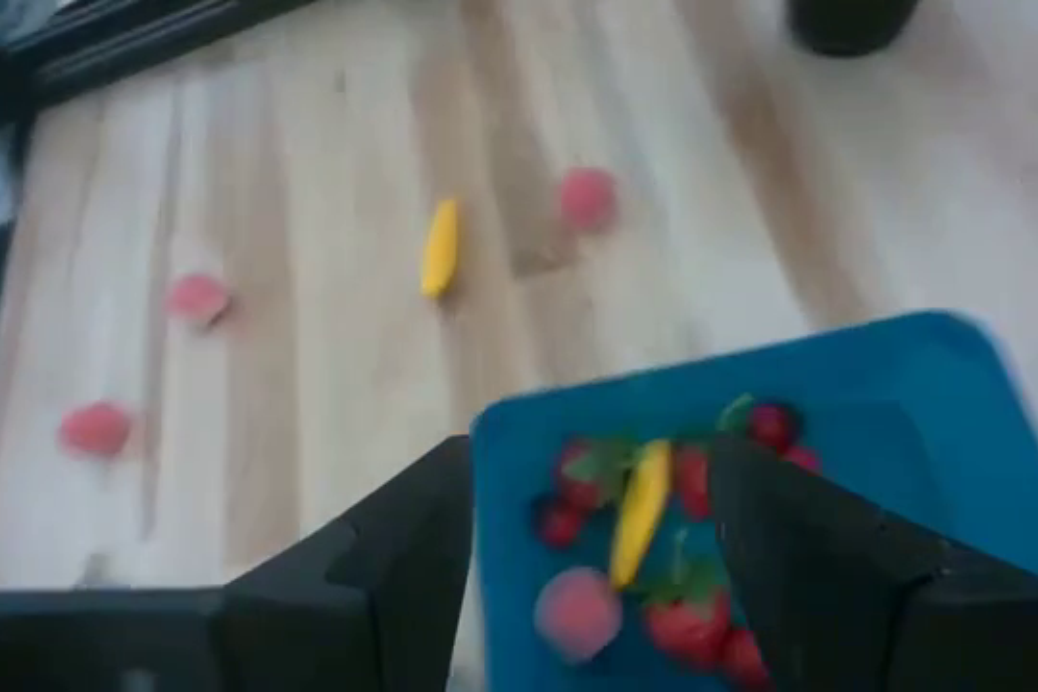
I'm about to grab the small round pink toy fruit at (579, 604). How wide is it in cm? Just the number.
3.1

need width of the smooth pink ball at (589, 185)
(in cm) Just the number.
2.9

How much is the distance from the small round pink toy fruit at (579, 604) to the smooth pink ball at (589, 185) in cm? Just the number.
20.0

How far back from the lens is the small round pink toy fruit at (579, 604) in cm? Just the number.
24.2

